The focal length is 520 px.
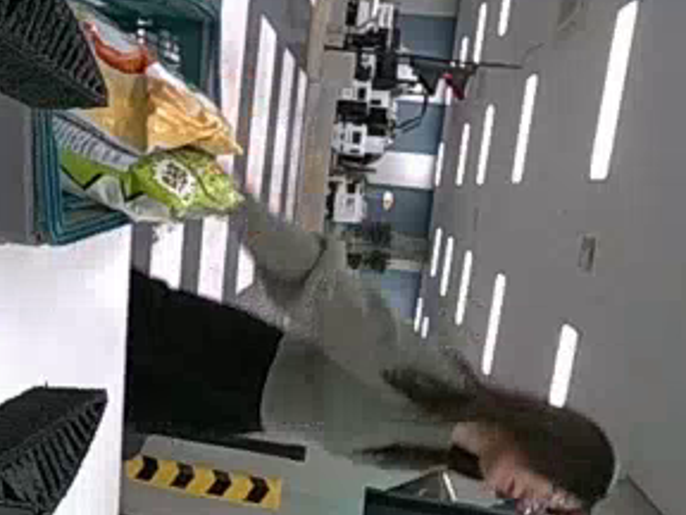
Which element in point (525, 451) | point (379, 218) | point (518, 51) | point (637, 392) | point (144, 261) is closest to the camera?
point (525, 451)

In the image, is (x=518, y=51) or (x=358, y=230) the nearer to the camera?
(x=518, y=51)

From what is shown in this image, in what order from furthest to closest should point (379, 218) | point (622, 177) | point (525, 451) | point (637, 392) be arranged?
point (379, 218) → point (622, 177) → point (637, 392) → point (525, 451)

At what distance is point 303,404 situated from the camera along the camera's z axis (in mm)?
1099

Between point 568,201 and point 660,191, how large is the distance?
1.532m

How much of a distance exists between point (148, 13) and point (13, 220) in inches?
13.29

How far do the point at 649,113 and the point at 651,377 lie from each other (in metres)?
1.674

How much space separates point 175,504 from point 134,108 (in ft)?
8.681

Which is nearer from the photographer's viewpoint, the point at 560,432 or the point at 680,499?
the point at 560,432

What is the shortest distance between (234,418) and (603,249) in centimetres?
347.2

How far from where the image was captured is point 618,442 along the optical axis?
10.838ft

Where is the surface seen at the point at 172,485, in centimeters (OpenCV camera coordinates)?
(-84.0, 112.2, 248.7)

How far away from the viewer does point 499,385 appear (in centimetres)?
604.8

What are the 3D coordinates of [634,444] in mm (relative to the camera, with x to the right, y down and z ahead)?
(1661, 1073, 3126)

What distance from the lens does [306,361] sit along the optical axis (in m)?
1.111

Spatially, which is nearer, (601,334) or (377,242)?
(601,334)

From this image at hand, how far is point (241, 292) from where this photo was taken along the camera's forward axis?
448.2 centimetres

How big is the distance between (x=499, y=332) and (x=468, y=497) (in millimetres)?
3746

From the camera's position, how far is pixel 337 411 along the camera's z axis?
1.056 metres

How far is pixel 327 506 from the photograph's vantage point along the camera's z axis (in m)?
2.493

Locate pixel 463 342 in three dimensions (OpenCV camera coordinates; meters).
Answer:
(1.882, 1.341, 8.433)

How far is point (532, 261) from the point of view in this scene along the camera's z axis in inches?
216.89

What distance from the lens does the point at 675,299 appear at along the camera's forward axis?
2914 mm
